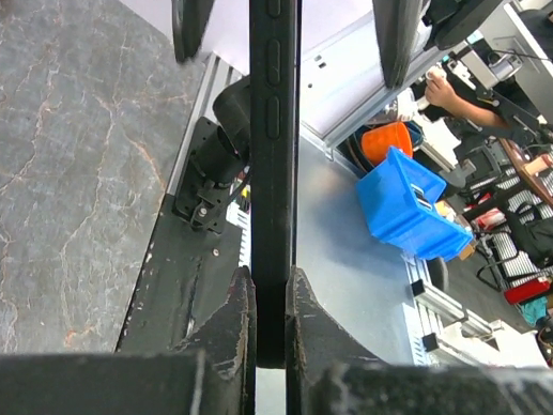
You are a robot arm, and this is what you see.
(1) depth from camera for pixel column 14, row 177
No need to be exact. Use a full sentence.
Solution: The camera's distance to pixel column 14, row 177 comes out to 388 mm.
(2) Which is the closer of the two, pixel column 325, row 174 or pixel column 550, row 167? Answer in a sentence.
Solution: Checking pixel column 325, row 174 against pixel column 550, row 167, the one with less depth is pixel column 325, row 174.
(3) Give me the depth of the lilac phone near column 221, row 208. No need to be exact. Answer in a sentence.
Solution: This image doesn't seem to have a lilac phone in it.
